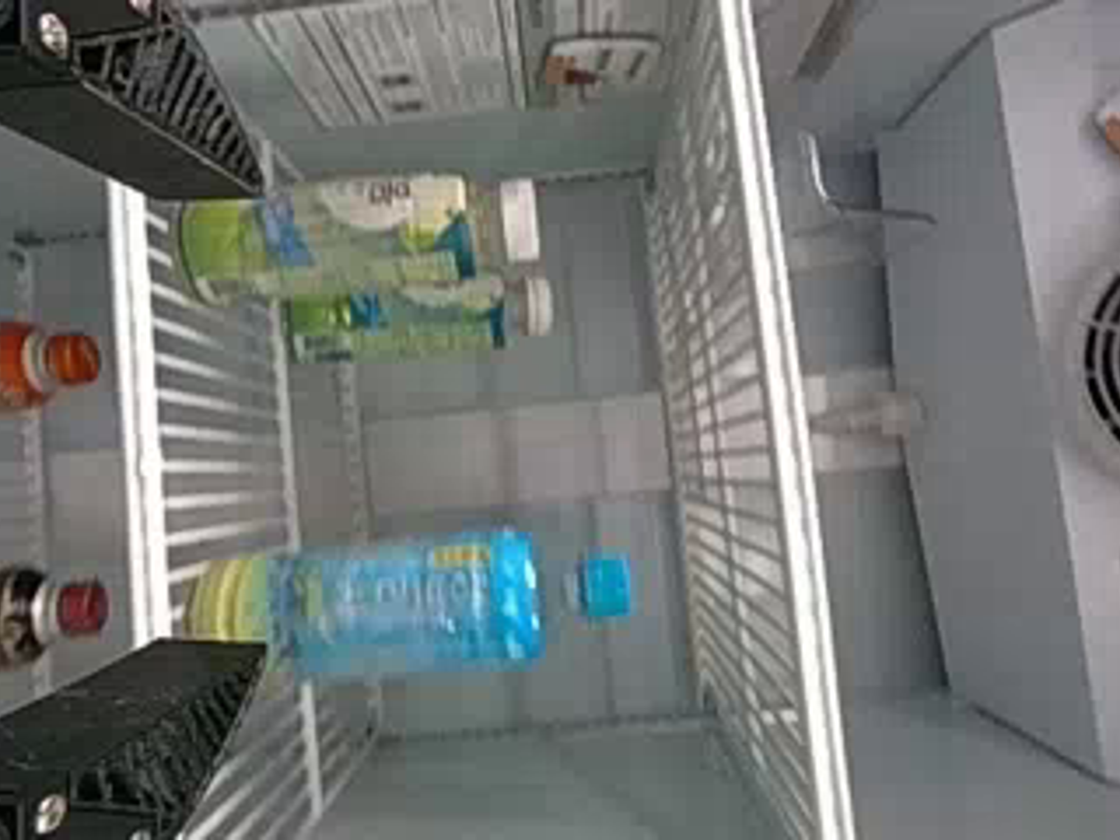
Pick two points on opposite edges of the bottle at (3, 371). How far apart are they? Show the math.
True size ≈ 6.0 cm
Edges: (0, 325), (7, 412)
Size in the image = √((7 − 0)² + (412 − 325)²) = 87 px
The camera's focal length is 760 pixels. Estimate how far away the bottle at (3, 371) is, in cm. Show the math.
Depth = focal length × true size / size in the image = 760 × 6.0 / 87 = 52.4 cm
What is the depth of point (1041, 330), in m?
0.454
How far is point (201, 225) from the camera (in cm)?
37.1
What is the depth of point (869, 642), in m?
0.643
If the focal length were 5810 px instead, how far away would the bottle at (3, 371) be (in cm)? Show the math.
Depth = focal length × true size / size in the image = 5810 × 6.0 / 87 = 400.7 cm
